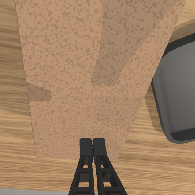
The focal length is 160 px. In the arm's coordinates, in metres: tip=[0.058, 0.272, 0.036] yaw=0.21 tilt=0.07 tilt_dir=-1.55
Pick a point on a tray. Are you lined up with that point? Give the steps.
Tray: pixel (190, 87)
Where the gripper would land: (89, 112)
Offset right in the image ~ 0.150 m
Offset up in the image ~ -0.017 m, after correcting for the viewing angle (in raw pixels, the point is above the landing spot)
Image right, in the arm's axes = (cos(yaw), sin(yaw)) = (cos(0.21), sin(0.21)) = (0.978, 0.208)
Image up, in the arm's axes = (-sin(yaw), cos(yaw)) = (-0.208, 0.978)
Move = offset right * image right + offset up * image up = 0.150 * (0.978, 0.208) + (-0.017) * (-0.208, 0.978) = (0.150, 0.015) m
Goal = tip + move = (0.058, 0.272) + (0.150, 0.015) = (0.208, 0.287) m
Length of the move = sqrt(0.150**2 + 0.015**2) = 0.151 m
Lined up (within 0.02 m)? 0.151 >= 0.02, so no
